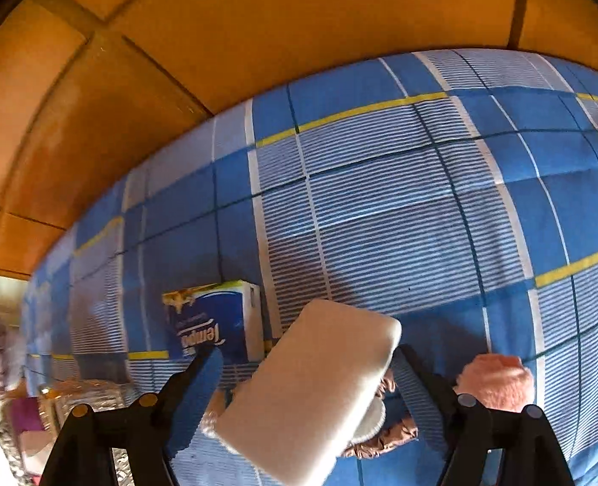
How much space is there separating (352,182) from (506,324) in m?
0.127

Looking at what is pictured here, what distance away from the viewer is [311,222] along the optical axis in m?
0.163

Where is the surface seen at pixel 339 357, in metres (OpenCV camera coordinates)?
(0.017, 0.048, 0.102)

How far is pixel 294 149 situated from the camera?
18.1cm

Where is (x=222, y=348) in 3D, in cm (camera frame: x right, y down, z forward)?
(-4.4, 5.9, 13.6)

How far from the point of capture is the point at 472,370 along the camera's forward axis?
106 mm

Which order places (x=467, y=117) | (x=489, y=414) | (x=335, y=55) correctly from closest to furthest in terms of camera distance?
(x=489, y=414), (x=467, y=117), (x=335, y=55)

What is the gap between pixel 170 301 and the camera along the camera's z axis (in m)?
0.161

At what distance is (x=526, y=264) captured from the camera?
11.0 cm

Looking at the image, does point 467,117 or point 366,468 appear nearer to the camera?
point 366,468

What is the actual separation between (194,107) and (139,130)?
6.8 cm

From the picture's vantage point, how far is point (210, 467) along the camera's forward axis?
0.463ft

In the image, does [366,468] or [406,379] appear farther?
[366,468]

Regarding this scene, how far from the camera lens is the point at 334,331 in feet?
0.368

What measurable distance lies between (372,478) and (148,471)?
142 millimetres

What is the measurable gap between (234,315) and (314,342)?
52 millimetres

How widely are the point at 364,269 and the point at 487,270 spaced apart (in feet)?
0.240

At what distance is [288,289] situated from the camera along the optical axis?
0.157 m

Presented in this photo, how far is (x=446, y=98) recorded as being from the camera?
0.494ft

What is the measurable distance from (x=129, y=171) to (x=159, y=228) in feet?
0.416

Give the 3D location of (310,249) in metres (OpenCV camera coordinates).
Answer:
(0.007, 0.004, 0.159)

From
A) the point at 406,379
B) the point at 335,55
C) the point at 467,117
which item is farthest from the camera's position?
the point at 335,55

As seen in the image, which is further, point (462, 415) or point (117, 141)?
point (117, 141)
